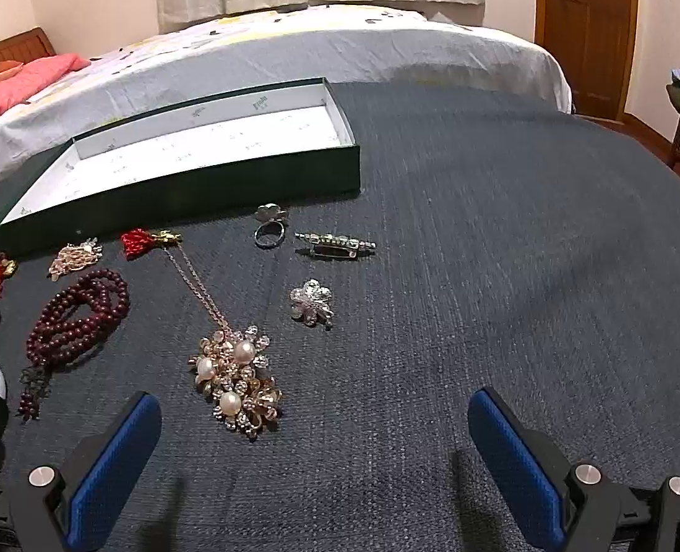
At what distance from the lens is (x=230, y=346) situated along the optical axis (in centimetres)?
15.7

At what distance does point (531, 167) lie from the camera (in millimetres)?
282

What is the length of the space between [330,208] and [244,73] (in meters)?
0.448

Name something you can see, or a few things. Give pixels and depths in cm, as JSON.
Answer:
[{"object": "pearl flower pendant", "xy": [238, 379], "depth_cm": 14.1}]

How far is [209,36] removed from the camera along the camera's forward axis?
2.931 ft

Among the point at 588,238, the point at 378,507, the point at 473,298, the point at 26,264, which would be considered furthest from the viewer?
the point at 26,264

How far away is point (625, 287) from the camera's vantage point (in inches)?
6.98

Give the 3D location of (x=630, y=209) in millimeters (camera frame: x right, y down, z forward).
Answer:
(235, -55, 237)

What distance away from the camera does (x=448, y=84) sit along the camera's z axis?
55.5 centimetres

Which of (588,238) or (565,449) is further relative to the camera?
(588,238)

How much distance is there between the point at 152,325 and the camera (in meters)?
0.180

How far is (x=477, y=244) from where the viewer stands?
0.693 feet

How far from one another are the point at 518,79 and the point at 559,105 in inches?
3.91

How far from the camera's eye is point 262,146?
0.328 m

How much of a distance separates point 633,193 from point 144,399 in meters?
0.371

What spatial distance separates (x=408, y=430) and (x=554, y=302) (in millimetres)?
104

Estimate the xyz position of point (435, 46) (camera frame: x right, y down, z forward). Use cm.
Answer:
(16.2, -37.8, 53.0)
